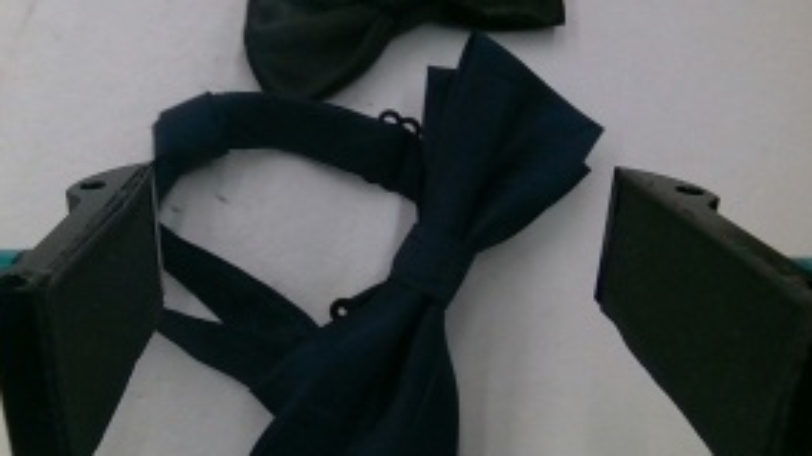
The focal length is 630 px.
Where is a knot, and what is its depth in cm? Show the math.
Position in the image: (434, 259)
Endpoints: (400, 246), (464, 280)
Apparent size = √((464 - 400)² + (280 - 246)²) = 72 px
True size ≈ 1.7 cm
Distance from the camera = focal length · true size / apparent size = 630 · 1.7 / 72 = 14.9 cm
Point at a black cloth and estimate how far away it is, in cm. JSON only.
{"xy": [351, 380], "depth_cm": 14.5}
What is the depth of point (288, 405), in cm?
14.4
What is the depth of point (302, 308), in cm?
17.0
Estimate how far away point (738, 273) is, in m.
0.074
